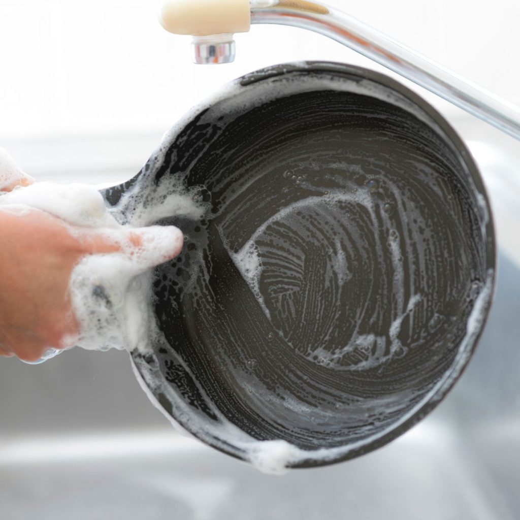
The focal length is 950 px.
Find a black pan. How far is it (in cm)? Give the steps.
Pixel: (316, 262)
Endpoints: (291, 464), (353, 68)
Size in pixels = sqrt((353 - 291)**2 + (464 - 68)**2) = 401 px
True size ~ 24.0 cm
Depth = focal length * true size / size in pixels = 950 * 24.0 / 401 = 56.9 cm
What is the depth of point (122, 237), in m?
0.538
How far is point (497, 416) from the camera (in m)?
0.748
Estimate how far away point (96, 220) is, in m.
0.542
